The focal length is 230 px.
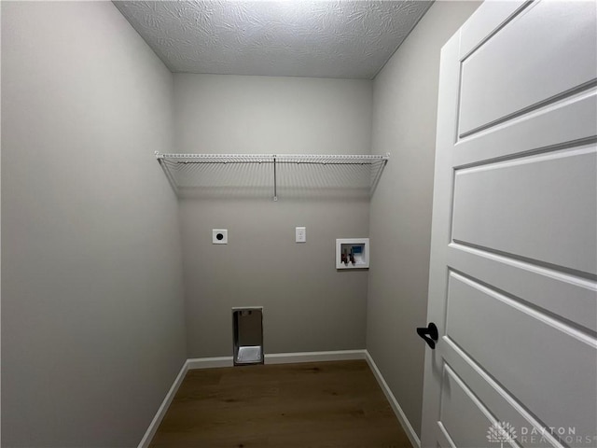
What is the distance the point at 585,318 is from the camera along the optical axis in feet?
1.50

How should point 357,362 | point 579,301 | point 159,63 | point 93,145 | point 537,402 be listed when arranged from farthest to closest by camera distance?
point 357,362 > point 159,63 > point 93,145 > point 537,402 > point 579,301

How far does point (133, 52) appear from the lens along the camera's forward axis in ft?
4.33

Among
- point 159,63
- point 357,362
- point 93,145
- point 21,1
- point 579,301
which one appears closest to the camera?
point 579,301

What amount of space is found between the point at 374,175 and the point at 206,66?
153cm

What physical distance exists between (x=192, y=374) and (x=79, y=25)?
2349mm

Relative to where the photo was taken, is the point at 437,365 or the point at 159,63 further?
the point at 159,63

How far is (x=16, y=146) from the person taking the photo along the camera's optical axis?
2.34 feet

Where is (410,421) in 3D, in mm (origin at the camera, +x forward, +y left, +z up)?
(1449, -702, -1231)

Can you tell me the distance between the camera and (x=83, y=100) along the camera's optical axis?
97 cm

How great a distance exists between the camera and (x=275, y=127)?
1897 millimetres

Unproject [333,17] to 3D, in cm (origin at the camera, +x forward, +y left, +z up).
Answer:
(126, -19, 112)

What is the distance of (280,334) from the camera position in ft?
6.88

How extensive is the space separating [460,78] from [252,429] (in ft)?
7.06

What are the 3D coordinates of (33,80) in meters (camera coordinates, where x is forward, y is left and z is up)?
(0.76, 0.87, 0.47)

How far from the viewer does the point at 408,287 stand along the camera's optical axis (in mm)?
1460

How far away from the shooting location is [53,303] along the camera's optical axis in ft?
2.73

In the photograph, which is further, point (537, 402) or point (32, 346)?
point (32, 346)

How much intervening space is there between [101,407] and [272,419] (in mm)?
1019

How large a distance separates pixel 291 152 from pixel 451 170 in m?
1.30

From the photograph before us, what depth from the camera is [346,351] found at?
216cm

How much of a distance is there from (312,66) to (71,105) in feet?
4.82

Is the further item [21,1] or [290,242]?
[290,242]
